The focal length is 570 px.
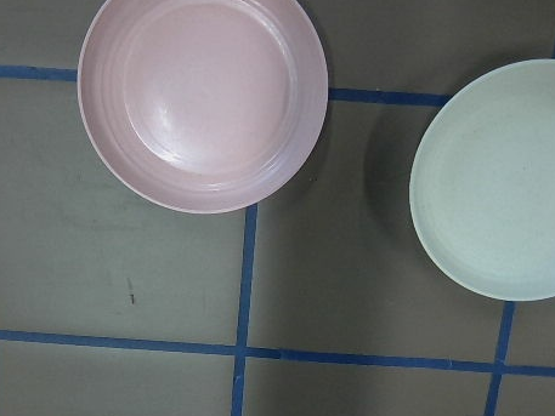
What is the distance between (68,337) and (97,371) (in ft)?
0.14

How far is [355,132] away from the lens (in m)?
0.48

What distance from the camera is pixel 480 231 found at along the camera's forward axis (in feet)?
1.63

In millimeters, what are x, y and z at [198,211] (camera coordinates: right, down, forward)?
(-65, 3, 465)

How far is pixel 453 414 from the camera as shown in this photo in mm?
536

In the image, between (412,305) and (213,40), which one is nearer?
(213,40)

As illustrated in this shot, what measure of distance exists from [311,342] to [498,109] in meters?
0.26

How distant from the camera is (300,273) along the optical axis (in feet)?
1.66

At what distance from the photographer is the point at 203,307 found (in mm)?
509

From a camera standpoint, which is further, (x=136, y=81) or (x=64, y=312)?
(x=64, y=312)

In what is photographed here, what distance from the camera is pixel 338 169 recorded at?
487 mm

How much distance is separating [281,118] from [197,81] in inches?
2.94

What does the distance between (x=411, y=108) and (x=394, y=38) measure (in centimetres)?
5.8

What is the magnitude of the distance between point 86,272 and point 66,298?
33 millimetres

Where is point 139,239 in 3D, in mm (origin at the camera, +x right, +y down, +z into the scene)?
(-122, 28, 494)

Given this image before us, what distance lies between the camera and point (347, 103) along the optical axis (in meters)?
0.48

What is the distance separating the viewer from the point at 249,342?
0.52m

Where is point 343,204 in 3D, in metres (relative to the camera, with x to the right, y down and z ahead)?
(0.056, -0.003, 0.494)

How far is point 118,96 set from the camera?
0.47 meters

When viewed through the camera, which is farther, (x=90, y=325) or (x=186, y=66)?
(x=90, y=325)

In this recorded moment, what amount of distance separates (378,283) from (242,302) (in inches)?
4.83
